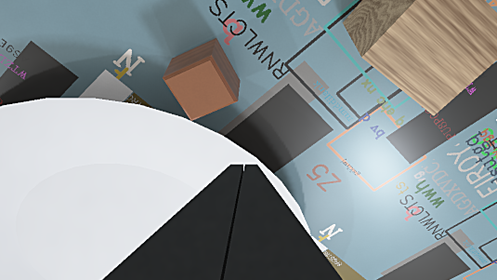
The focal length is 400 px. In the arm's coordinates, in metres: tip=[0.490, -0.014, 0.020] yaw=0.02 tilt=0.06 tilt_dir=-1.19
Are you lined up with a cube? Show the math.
Cube: pixel (202, 80)
Where the gripper would land: (250, 76)
Gap right in the picture: about -0.020 m
Gap up in the picture: about 0.009 m
Picture right, in the arm's axes = (cos(yaw), sin(yaw)) = (cos(0.02), sin(0.02)) = (1.000, 0.020)
Picture up, in the arm's axes = (-sin(yaw), cos(yaw)) = (-0.020, 1.000)
Move = gap right * picture right + gap up * picture up = -0.020 * (1.000, 0.020) + 0.009 * (-0.020, 1.000) = (-0.020, 0.009) m
New position = tip + move = (0.490, -0.014) + (-0.020, 0.009) = (0.470, -0.005) m
Distance to move = sqrt((-0.020)^2 + 0.009^2) = 0.022 m
Lined up (within 0.02 m)? 0.022 >= 0.02, so no
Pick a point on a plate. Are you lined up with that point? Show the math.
Plate: pixel (87, 187)
Where the gripper would land: (250, 76)
Gap right in the picture: about -0.094 m
Gap up in the picture: about -0.066 m
Picture right, in the arm's axes = (cos(yaw), sin(yaw)) = (cos(0.02), sin(0.02)) = (1.000, 0.020)
Picture up, in the arm's axes = (-sin(yaw), cos(yaw)) = (-0.020, 1.000)
Move = gap right * picture right + gap up * picture up = -0.094 * (1.000, 0.020) + (-0.066) * (-0.020, 1.000) = (-0.093, -0.068) m
New position = tip + move = (0.490, -0.014) + (-0.093, -0.068) = (0.397, -0.082) m
Distance to move = sqrt((-0.093)^2 + (-0.068)^2) = 0.115 m
Lined up (within 0.02 m)? 0.115 >= 0.02, so no
